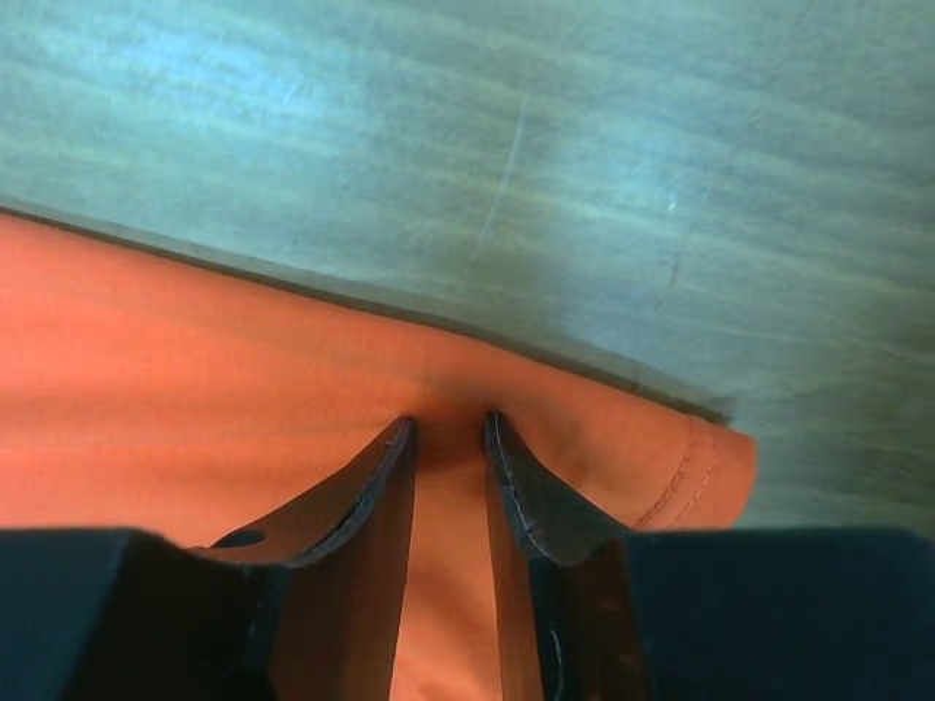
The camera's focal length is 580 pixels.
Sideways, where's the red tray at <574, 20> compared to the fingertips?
not found

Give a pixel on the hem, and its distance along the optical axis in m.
<685, 475>, 0.148 m

